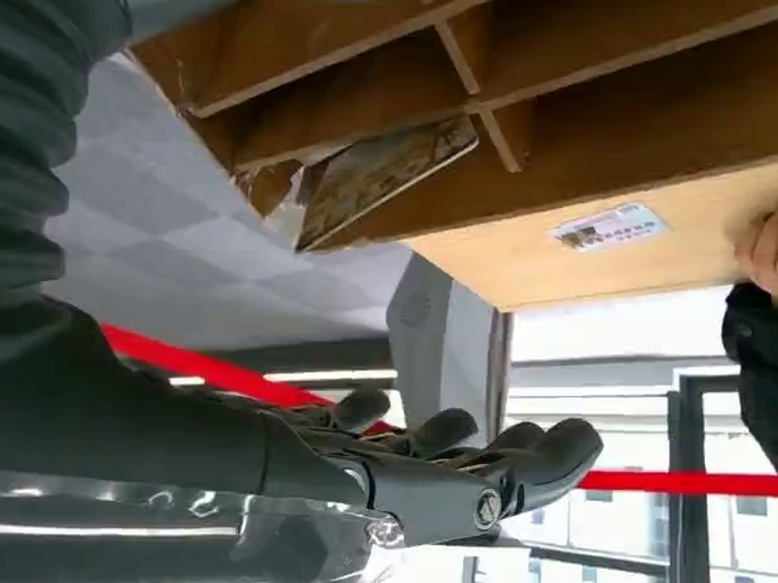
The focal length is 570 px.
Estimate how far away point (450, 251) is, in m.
0.53
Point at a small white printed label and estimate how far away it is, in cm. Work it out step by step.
Pixel: (628, 222)
Endpoints: (561, 242), (656, 215)
Apparent size = √((656 − 561)² + (242 − 215)²) = 99 px
Physical size ≈ 8.4 cm
Distance from the camera = focal length × physical size / apparent size = 570 × 8.4 / 99 = 48.4 cm
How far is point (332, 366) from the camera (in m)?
3.82
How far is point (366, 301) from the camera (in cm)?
301.2
